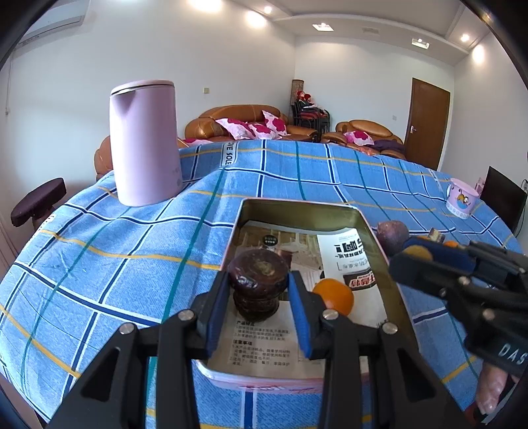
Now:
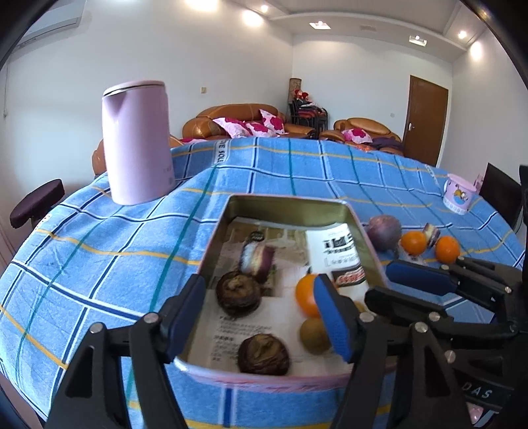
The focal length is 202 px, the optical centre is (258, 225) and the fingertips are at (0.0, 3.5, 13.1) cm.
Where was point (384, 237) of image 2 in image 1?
[392, 242]
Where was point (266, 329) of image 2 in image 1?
[284, 332]
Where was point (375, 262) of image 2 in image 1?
[385, 267]
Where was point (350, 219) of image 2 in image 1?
[360, 224]
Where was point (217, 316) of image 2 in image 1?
[235, 321]
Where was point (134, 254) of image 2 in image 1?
[145, 257]
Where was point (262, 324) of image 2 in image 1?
[280, 328]
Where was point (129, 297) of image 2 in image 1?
[142, 302]
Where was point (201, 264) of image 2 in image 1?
[220, 270]
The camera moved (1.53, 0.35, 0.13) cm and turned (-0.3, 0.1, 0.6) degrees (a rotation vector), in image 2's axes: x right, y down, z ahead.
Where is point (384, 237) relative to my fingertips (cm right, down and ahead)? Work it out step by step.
Match in image 1: (392, 242)
Lens distortion: too large to triangulate
Estimated depth ≈ 20.9 cm
Right of the camera ≈ 15.2 cm
Down from the camera ≈ 1.4 cm
Offset = (right, down, depth) − fingertips = (15.2, 1.4, 20.9) − (0.0, 3.5, 13.1) = (15.2, -2.1, 7.8) cm
Would the fingertips close on that exact spot? no
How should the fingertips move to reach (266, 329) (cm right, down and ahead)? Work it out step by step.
Match in image 1: (284, 332)
Lens distortion: too large to triangulate
Estimated depth ≈ 14.9 cm
Right of the camera ≈ 0.7 cm
Down from the camera ≈ 8.4 cm
Offset = (right, down, depth) − fingertips = (0.7, 8.4, 14.9) − (0.0, 3.5, 13.1) = (0.7, 4.9, 1.8) cm
Would the fingertips close on that exact spot? no
